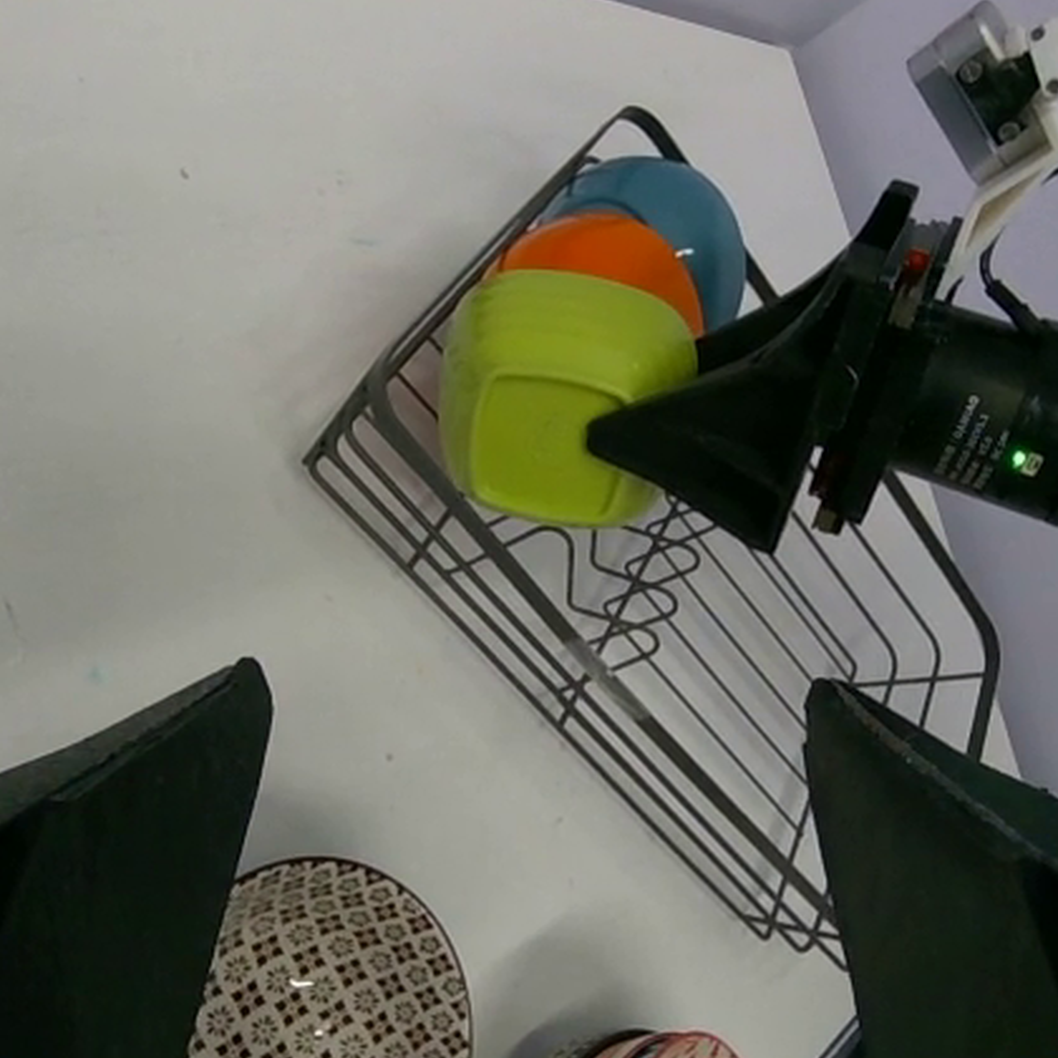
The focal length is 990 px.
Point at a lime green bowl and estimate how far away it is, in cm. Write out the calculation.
Location: (552, 346)
Endpoints: (527, 518), (592, 277)
Apparent size = √((592 − 527)² + (518 − 277)²) = 250 px
Physical size ≈ 9.3 cm
Depth = focal length × physical size ÷ apparent size = 990 × 9.3 ÷ 250 = 36.8 cm
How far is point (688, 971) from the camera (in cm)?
53.6
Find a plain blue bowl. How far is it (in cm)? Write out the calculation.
Location: (668, 195)
Endpoints: (585, 169), (745, 279)
Apparent size = √((745 − 585)² + (279 − 169)²) = 194 px
Physical size ≈ 9.2 cm
Depth = focal length × physical size ÷ apparent size = 990 × 9.2 ÷ 194 = 46.9 cm
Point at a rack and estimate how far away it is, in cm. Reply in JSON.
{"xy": [668, 646], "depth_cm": 57.5}
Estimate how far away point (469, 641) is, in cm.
47.9
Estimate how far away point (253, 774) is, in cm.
14.3
